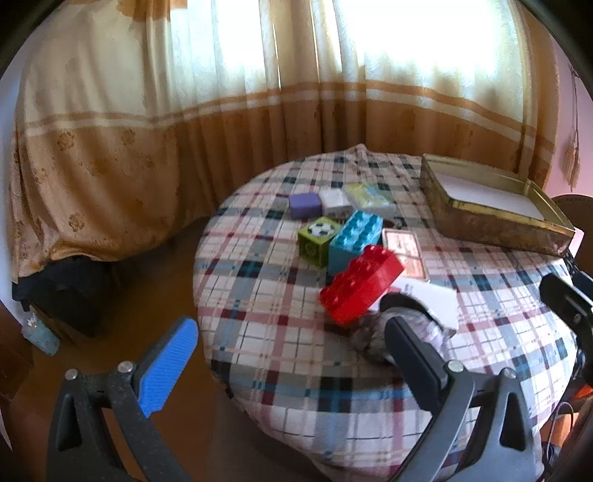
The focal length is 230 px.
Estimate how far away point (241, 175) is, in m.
1.010
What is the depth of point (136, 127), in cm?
75.1
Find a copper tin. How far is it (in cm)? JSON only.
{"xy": [403, 248], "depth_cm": 20.6}
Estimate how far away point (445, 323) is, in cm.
12.9
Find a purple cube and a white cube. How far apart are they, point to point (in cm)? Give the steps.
Purple cube: pixel (304, 205), depth ≈ 28.3 cm
White cube: pixel (335, 202), depth ≈ 27.9 cm
Gap across the image ≈ 4.0 cm
Depth gap = 28.3 - 27.9 = 0.4 cm
Straight-line distance = sqrt(gap across the image^2 + depth gap^2) = sqrt(4.0^2 + 0.4^2) = 4.0 cm
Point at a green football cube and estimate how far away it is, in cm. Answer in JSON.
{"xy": [318, 237], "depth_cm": 20.9}
